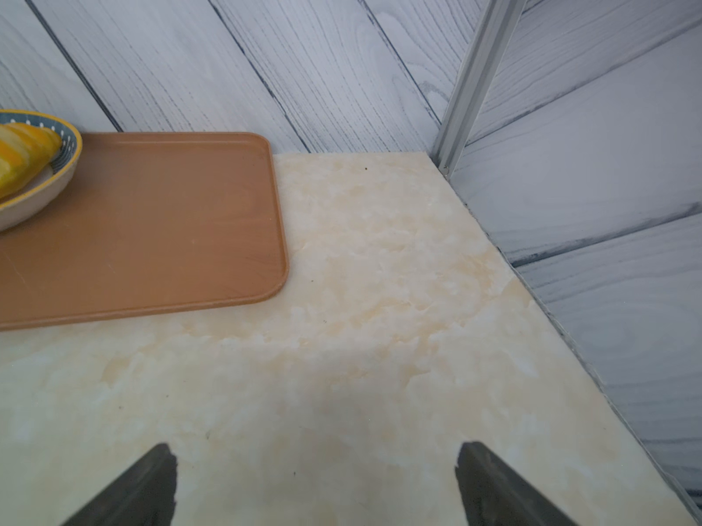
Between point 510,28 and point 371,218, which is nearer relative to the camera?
point 371,218

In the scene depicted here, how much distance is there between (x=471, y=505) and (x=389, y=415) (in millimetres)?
116

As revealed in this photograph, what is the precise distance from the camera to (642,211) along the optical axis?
28.7 cm

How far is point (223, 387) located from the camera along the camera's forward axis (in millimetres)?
185

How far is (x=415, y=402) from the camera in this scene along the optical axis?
20.6 centimetres

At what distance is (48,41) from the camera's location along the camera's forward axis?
0.272m

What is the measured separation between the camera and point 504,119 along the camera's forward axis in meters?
0.411

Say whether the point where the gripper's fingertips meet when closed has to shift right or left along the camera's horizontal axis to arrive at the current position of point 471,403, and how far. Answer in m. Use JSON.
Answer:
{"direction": "right", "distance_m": 0.093}

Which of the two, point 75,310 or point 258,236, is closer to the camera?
point 75,310

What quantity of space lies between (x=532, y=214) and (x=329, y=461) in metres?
0.340

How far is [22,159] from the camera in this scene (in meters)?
0.238

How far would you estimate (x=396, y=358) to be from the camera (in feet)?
0.737

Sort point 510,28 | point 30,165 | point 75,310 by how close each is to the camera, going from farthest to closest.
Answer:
point 510,28 > point 30,165 > point 75,310

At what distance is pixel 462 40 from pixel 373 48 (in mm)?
105

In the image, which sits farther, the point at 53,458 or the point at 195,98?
the point at 195,98

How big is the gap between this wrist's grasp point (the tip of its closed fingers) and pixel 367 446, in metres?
0.105

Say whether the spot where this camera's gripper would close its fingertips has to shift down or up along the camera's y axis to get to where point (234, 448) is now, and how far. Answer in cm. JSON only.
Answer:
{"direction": "down", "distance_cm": 4.8}

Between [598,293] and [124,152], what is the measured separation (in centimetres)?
51.9

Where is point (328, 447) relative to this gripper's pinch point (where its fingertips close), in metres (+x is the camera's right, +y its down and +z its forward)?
(-0.005, 0.050, 0.084)

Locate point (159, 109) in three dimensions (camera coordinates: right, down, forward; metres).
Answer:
(-0.225, -0.166, 0.331)

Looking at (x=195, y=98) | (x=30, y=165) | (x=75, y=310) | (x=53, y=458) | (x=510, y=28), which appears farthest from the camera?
(x=510, y=28)

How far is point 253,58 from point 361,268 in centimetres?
25.4

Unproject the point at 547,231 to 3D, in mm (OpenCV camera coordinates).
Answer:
(214, -31, 353)

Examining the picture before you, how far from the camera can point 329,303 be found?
245mm

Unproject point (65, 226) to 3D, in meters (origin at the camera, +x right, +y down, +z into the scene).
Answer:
(-0.259, -0.031, 0.242)

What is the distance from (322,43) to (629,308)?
0.386m

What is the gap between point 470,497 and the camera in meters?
0.087
